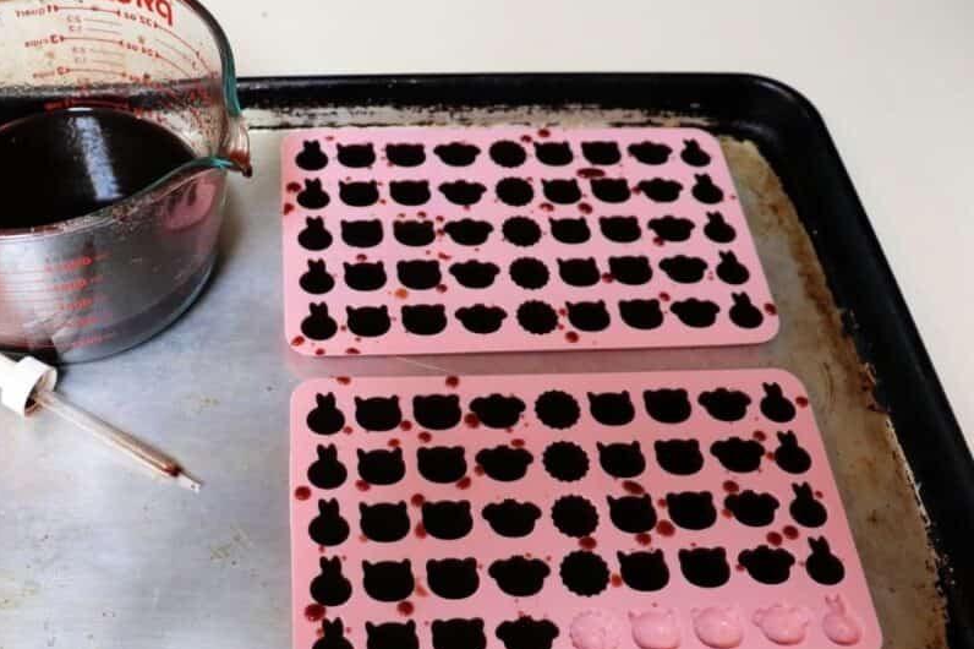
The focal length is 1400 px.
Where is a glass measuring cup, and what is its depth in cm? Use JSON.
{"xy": [9, 90], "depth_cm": 62.6}
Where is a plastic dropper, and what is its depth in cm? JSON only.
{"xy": [38, 393], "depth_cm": 57.7}
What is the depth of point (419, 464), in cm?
56.5
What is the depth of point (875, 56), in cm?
71.5
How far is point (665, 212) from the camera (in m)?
0.64
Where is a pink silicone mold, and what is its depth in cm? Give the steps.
Pixel: (567, 529)
Edges: (291, 524), (848, 534)
Span in pixels = √((848 − 291)² + (534 − 524)²) = 557 px
Real span ≈ 22.0 cm
Distance = focal length × real span / span in pixels = 1400 × 22.0 / 557 = 55.3 cm
